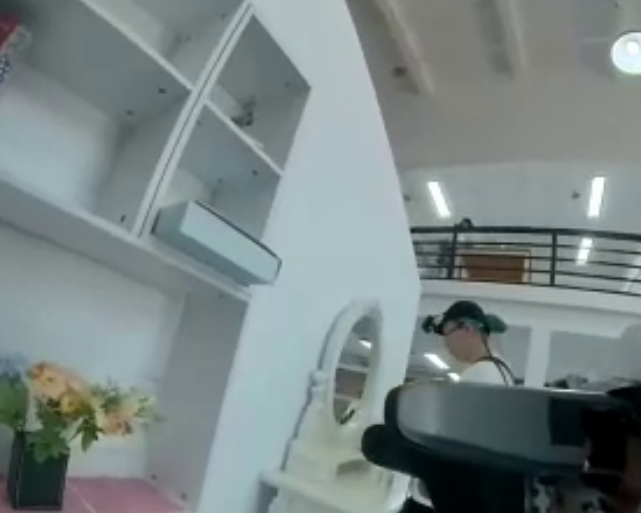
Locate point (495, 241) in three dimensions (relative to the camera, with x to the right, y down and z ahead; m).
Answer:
(2.394, -0.292, 4.707)

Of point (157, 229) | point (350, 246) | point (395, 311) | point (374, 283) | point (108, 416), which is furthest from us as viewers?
point (395, 311)

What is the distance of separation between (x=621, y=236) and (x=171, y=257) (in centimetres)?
579.8

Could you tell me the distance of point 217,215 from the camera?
2.007 feet

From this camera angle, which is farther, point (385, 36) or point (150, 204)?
point (385, 36)

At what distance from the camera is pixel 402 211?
232.4 cm

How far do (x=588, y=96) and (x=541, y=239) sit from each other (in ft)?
8.007

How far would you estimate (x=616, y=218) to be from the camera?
495.9 cm

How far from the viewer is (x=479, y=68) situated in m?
5.126

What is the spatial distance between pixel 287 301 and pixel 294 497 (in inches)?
28.02

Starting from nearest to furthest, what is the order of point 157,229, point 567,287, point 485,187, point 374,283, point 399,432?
point 399,432, point 157,229, point 374,283, point 567,287, point 485,187

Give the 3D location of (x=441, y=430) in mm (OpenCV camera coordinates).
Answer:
(45, 60, 111)

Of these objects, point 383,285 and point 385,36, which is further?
point 385,36

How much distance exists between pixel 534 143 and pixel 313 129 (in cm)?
491.6

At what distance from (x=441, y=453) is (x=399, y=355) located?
2305 mm

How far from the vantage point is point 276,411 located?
1.193 metres

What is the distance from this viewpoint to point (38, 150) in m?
0.621

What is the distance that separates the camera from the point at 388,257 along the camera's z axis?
83.30 inches

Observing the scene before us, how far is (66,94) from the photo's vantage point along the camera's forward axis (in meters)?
0.668

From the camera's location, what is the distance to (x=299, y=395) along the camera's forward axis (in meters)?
1.326

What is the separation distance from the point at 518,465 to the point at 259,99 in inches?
44.67

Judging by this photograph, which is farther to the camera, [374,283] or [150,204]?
[374,283]

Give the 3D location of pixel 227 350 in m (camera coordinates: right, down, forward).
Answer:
(-0.210, 0.205, 0.751)
